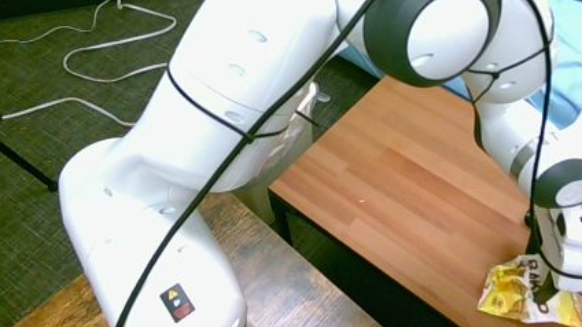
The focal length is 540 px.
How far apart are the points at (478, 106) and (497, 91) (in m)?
0.181
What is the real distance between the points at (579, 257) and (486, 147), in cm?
19.2
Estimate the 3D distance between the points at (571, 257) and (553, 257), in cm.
5.9
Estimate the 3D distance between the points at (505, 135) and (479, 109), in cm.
5.1
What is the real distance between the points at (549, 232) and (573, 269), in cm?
9.3
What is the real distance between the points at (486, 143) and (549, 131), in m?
0.089
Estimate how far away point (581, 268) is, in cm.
73.8
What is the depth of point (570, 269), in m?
0.741
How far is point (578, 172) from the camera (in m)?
0.663
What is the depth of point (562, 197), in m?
0.677
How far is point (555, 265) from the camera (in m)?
0.781
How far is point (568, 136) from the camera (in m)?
0.688
